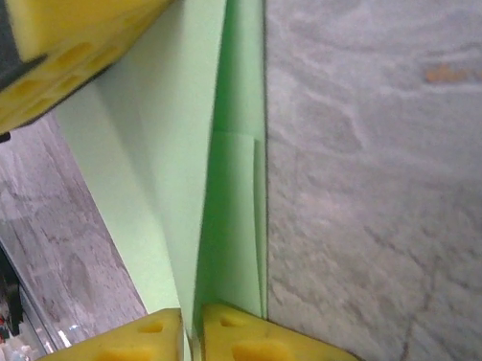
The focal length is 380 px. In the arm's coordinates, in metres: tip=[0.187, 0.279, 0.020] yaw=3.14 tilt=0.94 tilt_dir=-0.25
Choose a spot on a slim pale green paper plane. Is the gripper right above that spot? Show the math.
Slim pale green paper plane: at (165, 133)
Where the gripper would land: (193, 323)
Offset right in the picture ≈ -0.010 m
Offset up in the picture ≈ 0.046 m
Picture right, in the arm's axes = (cos(yaw), sin(yaw)) = (cos(3.14), sin(3.14)) = (-1.000, 0.002)
Picture up, in the arm's axes = (-sin(yaw), cos(yaw)) = (-0.002, -1.000)
Move = offset right · picture right + offset up · picture up = -0.010 · (-1.000, 0.002) + 0.046 · (-0.002, -1.000) = (0.010, -0.046) m
Goal = tip + move = (0.187, 0.279) + (0.010, -0.046) = (0.197, 0.233) m
Length of the move = √(0.010² + (-0.046)²) = 0.047 m
Lined up (within 0.02 m)? 0.047 ≥ 0.02, so no
